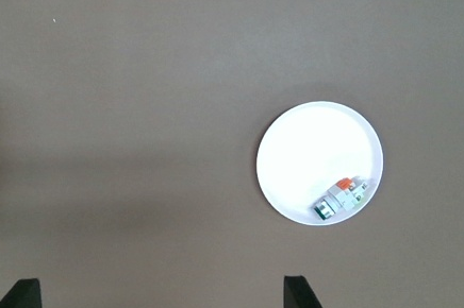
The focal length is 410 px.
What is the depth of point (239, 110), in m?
0.61
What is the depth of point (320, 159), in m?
0.61
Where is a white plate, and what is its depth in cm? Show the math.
Position in the image: (320, 143)
Endpoints: (257, 163), (382, 163)
Apparent span = 382 - 257 = 125 px
Physical span: about 18.5 cm
Distance from the camera = focal length * physical span / apparent span = 410 * 18.5 / 125 = 60.7 cm
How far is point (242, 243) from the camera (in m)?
0.63
